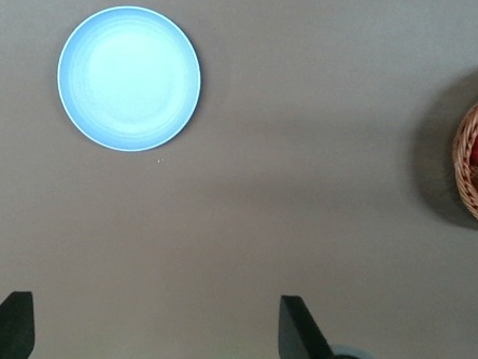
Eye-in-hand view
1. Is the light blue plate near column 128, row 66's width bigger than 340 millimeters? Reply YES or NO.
NO
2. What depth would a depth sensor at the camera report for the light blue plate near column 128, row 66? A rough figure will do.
about 590 millimeters
